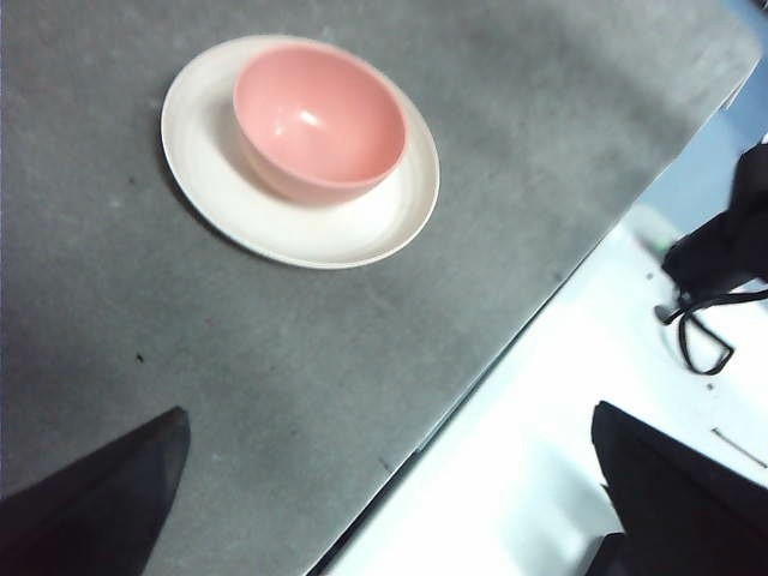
* **claw alignment to the bowl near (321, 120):** left by 5.8 cm and up by 4.5 cm
* **the white plate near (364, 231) lateral offset from jaws:** left by 2.3 cm
